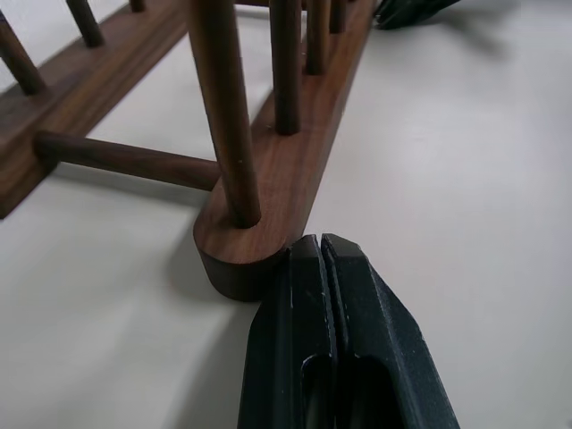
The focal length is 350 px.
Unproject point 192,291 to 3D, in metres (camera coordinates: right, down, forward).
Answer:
(-0.026, 0.021, 0.099)

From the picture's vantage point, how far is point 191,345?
0.09 m

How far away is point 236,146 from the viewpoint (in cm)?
6.9

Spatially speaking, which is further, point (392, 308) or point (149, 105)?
point (149, 105)

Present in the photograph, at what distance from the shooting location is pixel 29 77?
0.418 ft

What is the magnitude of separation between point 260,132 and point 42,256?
76 mm

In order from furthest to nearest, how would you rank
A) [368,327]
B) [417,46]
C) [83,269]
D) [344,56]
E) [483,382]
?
[417,46] → [344,56] → [83,269] → [483,382] → [368,327]

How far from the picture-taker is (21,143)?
118 mm

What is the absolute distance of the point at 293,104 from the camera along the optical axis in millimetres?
102

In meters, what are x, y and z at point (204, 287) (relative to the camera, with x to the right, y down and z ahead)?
(-0.023, 0.020, 0.100)

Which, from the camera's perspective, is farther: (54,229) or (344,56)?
(344,56)

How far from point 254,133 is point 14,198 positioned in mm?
84

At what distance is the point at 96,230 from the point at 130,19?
119mm

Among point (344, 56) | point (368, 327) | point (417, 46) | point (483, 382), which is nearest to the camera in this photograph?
point (368, 327)

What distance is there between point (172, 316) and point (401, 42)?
176mm

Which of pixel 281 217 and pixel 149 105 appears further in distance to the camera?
pixel 149 105

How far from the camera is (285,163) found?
103 mm

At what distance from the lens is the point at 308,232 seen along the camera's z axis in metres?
0.11

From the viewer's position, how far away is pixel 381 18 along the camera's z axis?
0.628 ft

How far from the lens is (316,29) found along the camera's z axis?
0.391 ft

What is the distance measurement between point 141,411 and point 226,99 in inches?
2.80

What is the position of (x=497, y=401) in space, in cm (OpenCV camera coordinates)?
(4.8, 4.2, 8.0)

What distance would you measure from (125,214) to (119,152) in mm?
21
